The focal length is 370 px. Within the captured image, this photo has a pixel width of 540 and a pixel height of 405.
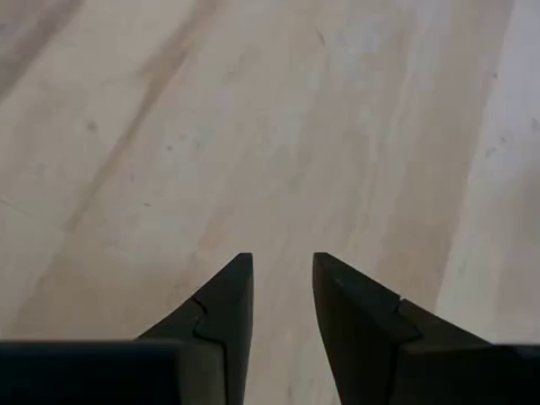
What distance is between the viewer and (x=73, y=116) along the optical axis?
0.465 ft

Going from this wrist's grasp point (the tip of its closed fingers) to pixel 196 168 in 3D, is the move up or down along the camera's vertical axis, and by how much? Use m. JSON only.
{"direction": "up", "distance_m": 0.035}

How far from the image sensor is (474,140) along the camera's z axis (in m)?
0.255

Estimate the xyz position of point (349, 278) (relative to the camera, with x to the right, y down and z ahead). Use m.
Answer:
(0.018, 0.018, 0.087)

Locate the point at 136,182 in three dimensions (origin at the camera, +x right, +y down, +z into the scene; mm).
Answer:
(-56, -8, 149)

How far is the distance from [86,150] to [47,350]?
0.126 meters

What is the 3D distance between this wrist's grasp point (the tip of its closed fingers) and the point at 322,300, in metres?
0.018

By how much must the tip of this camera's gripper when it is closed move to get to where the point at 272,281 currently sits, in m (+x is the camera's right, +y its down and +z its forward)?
(-0.002, 0.018, 0.060)

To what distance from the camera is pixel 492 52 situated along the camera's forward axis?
0.283 m

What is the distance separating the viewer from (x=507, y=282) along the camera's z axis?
24.5cm

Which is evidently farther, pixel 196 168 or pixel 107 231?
pixel 196 168

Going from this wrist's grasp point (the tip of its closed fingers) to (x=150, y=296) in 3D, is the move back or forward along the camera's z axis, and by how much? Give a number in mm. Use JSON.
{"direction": "forward", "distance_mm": 34}

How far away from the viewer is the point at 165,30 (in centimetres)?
16.6

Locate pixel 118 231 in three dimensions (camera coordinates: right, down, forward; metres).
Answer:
(-0.061, 0.012, 0.142)

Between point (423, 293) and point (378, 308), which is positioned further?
point (423, 293)

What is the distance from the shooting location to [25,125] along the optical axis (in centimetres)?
13.3

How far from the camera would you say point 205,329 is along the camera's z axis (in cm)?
6.1

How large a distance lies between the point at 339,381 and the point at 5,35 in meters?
0.169

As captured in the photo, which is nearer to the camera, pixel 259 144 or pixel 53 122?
pixel 53 122

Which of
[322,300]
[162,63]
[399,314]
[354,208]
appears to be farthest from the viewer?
[354,208]

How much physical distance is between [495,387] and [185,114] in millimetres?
151

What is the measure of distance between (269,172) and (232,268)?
9.3cm

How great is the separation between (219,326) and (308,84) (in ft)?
0.537

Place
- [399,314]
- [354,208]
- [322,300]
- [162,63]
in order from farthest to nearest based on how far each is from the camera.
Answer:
[354,208], [162,63], [322,300], [399,314]

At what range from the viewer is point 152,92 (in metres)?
0.158

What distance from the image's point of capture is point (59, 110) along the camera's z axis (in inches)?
5.49

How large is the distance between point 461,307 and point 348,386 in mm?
173
